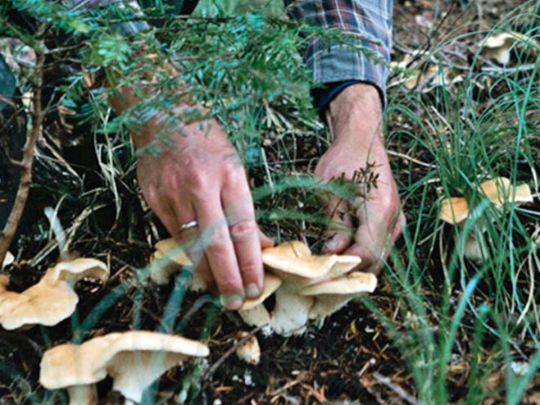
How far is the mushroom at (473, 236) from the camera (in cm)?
88.0
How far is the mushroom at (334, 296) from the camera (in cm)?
78.6
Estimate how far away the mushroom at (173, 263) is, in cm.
82.2
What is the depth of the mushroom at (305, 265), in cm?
76.9
